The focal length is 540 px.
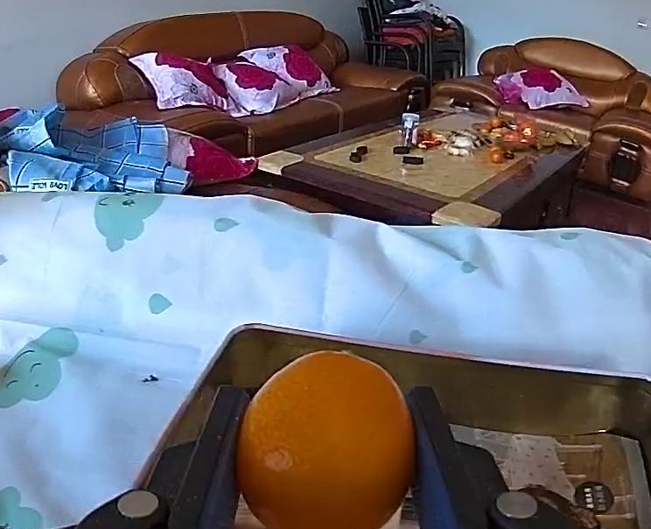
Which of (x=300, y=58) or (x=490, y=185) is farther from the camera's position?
(x=300, y=58)

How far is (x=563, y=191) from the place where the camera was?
1.976 meters

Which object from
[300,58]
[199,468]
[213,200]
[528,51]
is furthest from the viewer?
[528,51]

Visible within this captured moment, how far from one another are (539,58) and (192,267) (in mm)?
3765

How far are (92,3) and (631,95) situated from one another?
3.330 metres

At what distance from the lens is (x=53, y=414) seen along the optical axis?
24.0 centimetres

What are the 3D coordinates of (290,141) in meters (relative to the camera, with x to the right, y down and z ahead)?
(-0.161, -0.573, 2.464)

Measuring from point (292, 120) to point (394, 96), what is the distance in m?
0.963

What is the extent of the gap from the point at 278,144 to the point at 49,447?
2.260m

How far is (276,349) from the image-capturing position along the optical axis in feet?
0.802

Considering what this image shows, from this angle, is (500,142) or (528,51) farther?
(528,51)

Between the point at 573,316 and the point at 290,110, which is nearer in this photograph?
the point at 573,316

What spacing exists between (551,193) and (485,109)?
58.52 inches

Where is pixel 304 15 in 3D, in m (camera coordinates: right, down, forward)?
(-0.150, -1.846, 3.693)

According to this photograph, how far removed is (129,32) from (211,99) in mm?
701

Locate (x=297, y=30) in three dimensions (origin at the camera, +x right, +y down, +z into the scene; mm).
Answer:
(-180, -1541, 3310)

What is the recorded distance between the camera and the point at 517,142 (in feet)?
6.148

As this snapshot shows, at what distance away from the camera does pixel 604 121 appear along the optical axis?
9.324 feet

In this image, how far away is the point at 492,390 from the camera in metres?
0.232

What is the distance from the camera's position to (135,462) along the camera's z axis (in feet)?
0.725

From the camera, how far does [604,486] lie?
208mm

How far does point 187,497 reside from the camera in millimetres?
81

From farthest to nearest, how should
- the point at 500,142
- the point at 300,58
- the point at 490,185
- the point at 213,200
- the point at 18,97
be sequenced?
the point at 300,58 > the point at 18,97 > the point at 500,142 > the point at 490,185 > the point at 213,200
